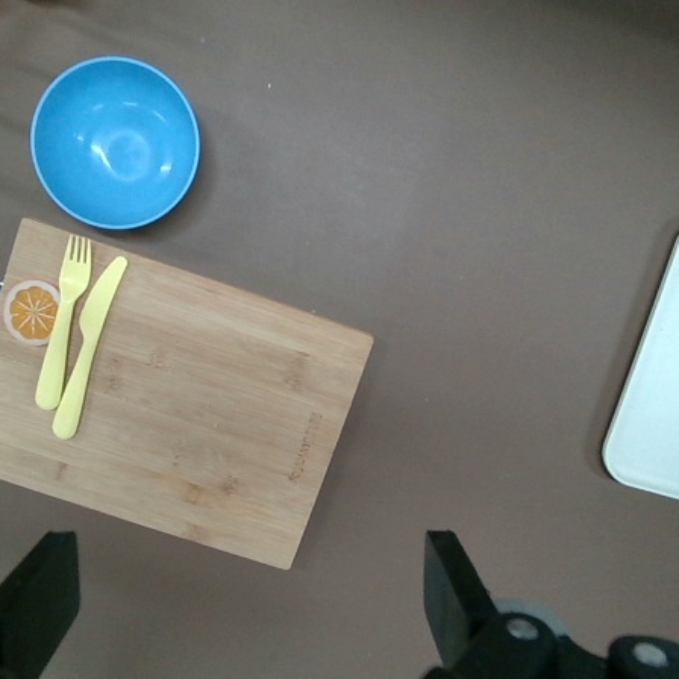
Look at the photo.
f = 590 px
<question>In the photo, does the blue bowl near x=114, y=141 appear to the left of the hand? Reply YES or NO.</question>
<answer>YES</answer>
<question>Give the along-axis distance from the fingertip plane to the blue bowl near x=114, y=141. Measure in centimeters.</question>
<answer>36.5</answer>
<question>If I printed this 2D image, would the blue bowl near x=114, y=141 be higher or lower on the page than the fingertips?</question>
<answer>higher</answer>
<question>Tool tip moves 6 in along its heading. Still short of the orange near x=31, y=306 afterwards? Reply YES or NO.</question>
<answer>YES</answer>
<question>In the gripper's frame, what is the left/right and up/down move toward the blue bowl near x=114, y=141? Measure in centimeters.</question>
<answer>14.4 left and 18.8 up</answer>
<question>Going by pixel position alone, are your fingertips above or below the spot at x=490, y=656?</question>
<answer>above</answer>
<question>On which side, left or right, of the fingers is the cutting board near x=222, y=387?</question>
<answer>left</answer>
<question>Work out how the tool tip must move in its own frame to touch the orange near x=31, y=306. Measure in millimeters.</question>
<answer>221 left, 44 up and 362 forward</answer>
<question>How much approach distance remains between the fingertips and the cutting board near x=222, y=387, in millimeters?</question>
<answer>371</answer>
